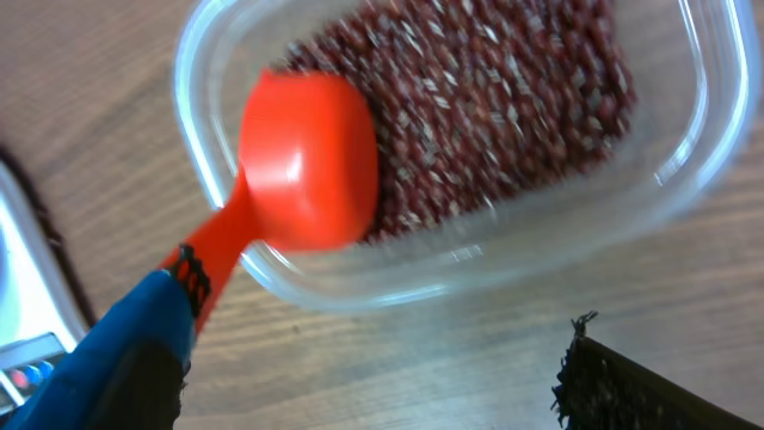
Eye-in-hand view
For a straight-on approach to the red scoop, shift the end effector 2.5 cm left and 3.0 cm up.
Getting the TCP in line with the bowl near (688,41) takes 12.3 cm right and 7.0 cm up.
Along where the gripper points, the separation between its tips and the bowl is 9.7 cm.
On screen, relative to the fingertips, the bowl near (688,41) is higher.
